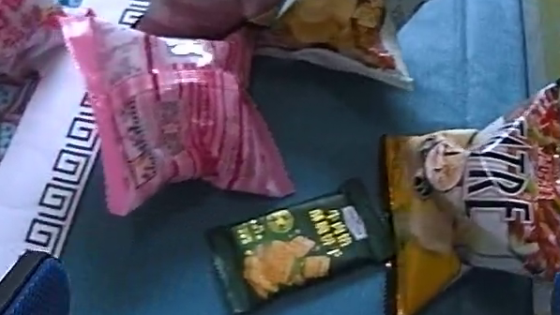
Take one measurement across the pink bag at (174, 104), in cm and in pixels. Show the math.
True size: about 8.6 cm
Edge pixels: (97, 124), (246, 86)
Size in pixels = sqrt((246 - 97)^2 + (124 - 86)^2) = 154 px
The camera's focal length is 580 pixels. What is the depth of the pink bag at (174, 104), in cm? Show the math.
Depth = focal length * true size / size in pixels = 580 * 8.6 / 154 = 32.4 cm
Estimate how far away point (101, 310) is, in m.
0.291
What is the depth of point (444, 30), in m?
0.430
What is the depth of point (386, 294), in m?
0.305
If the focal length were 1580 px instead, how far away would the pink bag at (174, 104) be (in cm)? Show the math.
Depth = focal length * true size / size in pixels = 1580 * 8.6 / 154 = 88.2 cm
